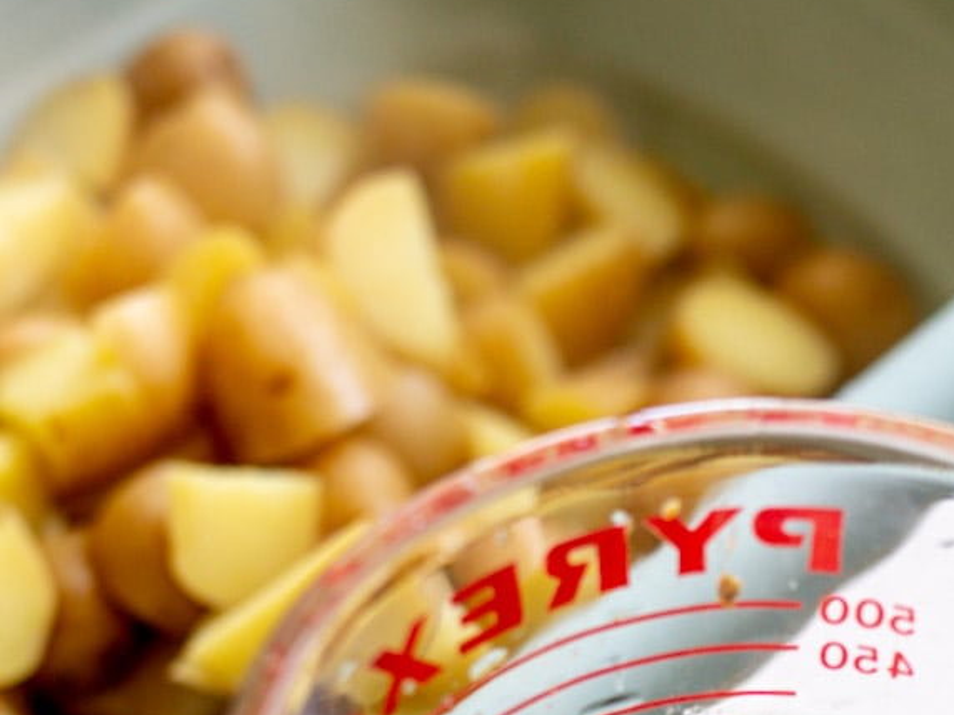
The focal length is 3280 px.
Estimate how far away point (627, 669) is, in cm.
36.9
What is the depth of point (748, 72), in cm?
65.8
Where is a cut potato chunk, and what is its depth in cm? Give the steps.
Position in the image: (284, 367)
Edges: (262, 269), (302, 452)
Size in pixels = √((302 − 262)² + (452 − 269)²) = 187 px
Actual size ≈ 3.2 cm
Distance = focal length × actual size ÷ size in pixels = 3280 × 3.2 ÷ 187 = 56.1 cm
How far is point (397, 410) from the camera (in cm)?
57.3
